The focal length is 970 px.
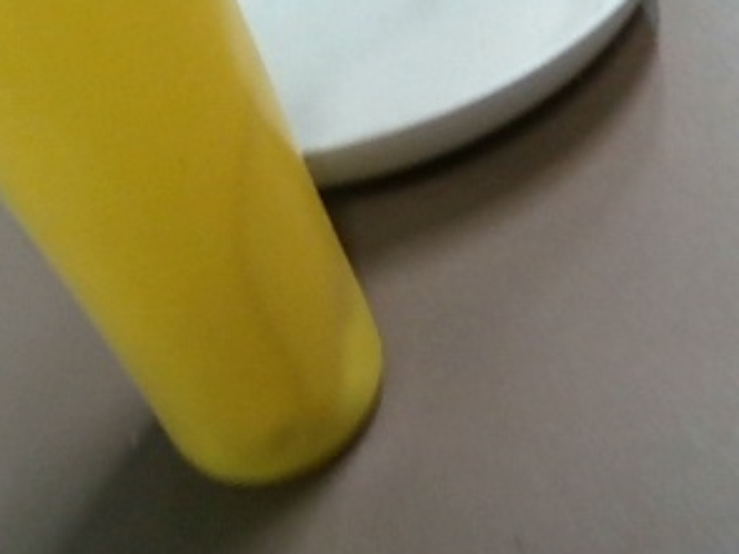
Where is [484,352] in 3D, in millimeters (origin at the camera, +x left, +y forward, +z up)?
(-24, 202, -16)

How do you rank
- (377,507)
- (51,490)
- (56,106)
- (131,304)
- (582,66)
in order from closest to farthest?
(56,106), (131,304), (377,507), (51,490), (582,66)

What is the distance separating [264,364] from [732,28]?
16.5 centimetres

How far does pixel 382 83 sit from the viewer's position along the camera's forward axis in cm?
26.9

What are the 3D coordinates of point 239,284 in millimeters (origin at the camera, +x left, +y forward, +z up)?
(21, 162, -1)

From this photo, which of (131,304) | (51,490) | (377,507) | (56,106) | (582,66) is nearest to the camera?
(56,106)

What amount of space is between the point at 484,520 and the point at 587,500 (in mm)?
19

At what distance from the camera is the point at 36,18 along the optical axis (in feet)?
0.40

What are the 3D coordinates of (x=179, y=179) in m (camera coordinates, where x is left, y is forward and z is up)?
(0.028, 0.146, 0.014)

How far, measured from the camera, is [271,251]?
16.4 cm

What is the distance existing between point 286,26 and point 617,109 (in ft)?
0.38

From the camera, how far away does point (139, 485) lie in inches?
8.05

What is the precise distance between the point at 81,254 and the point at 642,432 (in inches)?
4.07

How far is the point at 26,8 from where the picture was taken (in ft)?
0.40

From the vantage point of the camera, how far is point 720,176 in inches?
8.56

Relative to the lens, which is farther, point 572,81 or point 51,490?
point 572,81

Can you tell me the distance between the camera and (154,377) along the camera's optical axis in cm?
17.4

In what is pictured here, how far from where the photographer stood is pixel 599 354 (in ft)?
0.63

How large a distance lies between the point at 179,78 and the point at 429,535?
9.2 cm

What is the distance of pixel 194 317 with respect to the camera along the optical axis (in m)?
0.16

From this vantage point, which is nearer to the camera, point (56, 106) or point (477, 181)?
point (56, 106)
